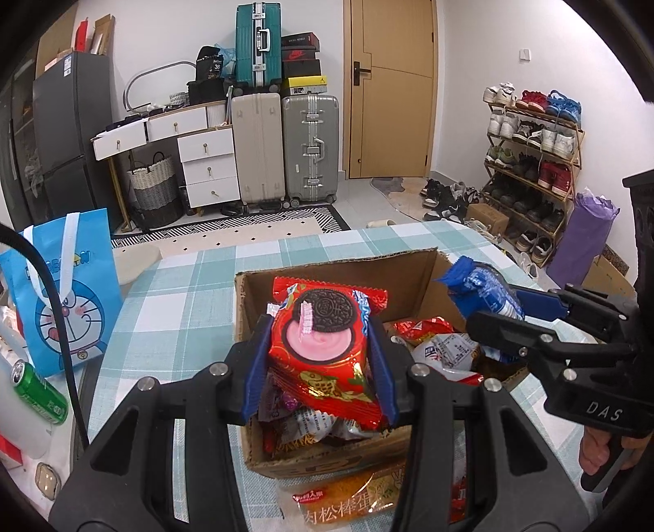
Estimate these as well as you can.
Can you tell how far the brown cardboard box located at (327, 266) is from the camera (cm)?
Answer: roughly 29.7 cm
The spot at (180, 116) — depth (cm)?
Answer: roughly 145.8 cm
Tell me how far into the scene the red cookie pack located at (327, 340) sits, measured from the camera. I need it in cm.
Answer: roughly 10.1 cm
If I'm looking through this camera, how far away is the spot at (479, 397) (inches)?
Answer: roughly 2.4 in
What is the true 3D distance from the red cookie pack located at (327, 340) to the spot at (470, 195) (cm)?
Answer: roughly 283.1 cm
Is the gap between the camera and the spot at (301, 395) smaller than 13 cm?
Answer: yes
